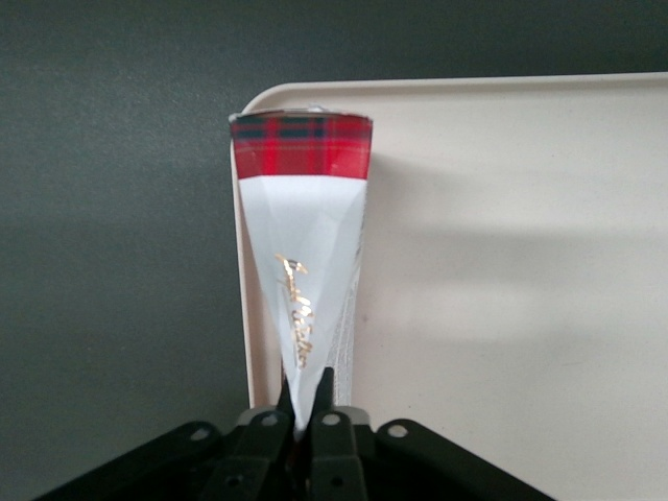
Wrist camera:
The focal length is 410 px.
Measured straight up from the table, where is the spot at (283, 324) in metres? approximately 0.108 metres
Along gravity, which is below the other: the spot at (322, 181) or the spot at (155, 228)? the spot at (155, 228)
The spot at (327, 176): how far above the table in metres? approximately 0.101 metres
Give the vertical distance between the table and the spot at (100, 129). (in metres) approximately 0.000 metres
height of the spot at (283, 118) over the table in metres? approximately 0.098 metres
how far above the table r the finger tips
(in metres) approximately 0.074 metres
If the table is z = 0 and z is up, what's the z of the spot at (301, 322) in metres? approximately 0.109 metres
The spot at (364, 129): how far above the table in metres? approximately 0.093 metres
